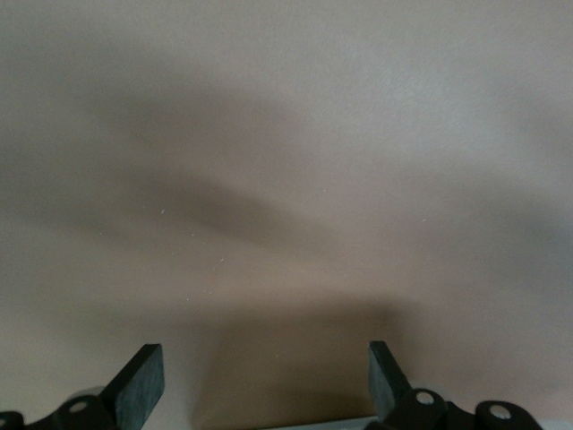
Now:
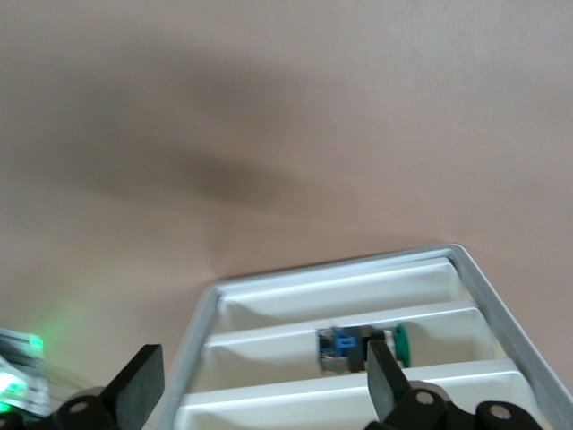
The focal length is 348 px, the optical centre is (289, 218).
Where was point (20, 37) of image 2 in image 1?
[20, 186]
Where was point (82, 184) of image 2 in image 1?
[53, 328]
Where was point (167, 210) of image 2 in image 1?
hidden
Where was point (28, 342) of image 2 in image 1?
out of view
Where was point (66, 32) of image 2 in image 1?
[76, 189]
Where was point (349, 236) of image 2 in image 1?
[338, 398]
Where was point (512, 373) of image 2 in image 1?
out of view
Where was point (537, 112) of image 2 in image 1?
[518, 311]
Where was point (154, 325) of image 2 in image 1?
out of view
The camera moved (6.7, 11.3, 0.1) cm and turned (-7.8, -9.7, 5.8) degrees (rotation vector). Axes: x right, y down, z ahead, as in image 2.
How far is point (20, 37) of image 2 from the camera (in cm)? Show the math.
Match in image 1: (20, 186)
Lens distortion: small
Corrected for the turn = (20, 186) rotated by (7.8, 9.7, -5.8) degrees = (97, 166)
Disparity in y = 166 - 37 = 129 px
Pixels from centre = 166 - 218 = -52 px
Depth = (focal length * move down - pixels from centre * move ahead) / disparity = (348 * 11.3 - (-52) * 0.1) / 129 = (3932.4 - (-5.2)) / 129 = 3937.6 / 129 = 30.5 cm
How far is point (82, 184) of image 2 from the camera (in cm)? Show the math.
Match in image 1: (53, 328)
Lens distortion: small
Corrected for the turn = (53, 328) rotated by (7.8, 9.7, -5.8) degrees = (145, 288)
Disparity in y = 288 - 184 = 104 px
Pixels from centre = 288 - 218 = 70 px
Depth = (focal length * move down - pixels from centre * move ahead) / disparity = (348 * 11.3 - 70 * 0.1) / 104 = (3932.4 - 7) / 104 = 3925.4 / 104 = 37.7 cm
